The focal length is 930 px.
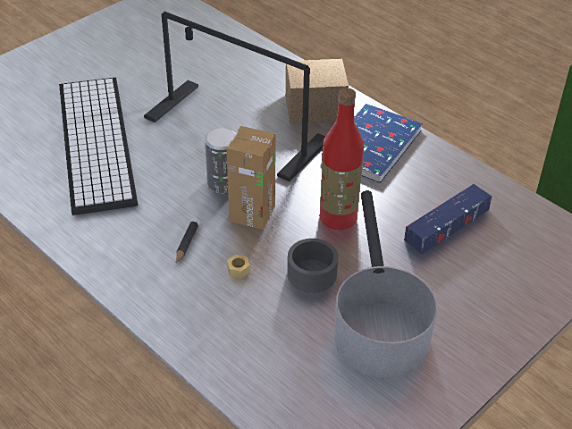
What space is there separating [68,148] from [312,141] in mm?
516

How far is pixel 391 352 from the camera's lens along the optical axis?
151.7 cm

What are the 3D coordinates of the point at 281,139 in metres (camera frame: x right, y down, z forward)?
(-0.011, -0.161, 2.020)

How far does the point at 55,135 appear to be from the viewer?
2021 millimetres

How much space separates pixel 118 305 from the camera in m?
1.674

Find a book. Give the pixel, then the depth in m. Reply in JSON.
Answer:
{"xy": [383, 139], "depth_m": 1.993}

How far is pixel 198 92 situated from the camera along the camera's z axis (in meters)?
2.140

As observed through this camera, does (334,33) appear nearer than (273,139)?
No

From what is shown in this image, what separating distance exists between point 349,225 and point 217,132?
0.318m

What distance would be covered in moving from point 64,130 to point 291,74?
0.505 metres

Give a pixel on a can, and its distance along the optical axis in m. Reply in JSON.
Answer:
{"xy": [217, 158], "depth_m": 1.825}

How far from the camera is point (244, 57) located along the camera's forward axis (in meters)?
2.244

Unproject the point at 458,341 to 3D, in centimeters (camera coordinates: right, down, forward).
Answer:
(29.9, 22.2, 162.5)

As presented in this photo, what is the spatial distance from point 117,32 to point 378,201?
85.7cm

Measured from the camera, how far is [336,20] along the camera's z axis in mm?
4100

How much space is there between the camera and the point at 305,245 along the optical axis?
5.688ft

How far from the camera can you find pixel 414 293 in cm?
163.1

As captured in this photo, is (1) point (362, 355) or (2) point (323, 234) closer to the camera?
(1) point (362, 355)

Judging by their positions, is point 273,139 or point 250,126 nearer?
point 273,139
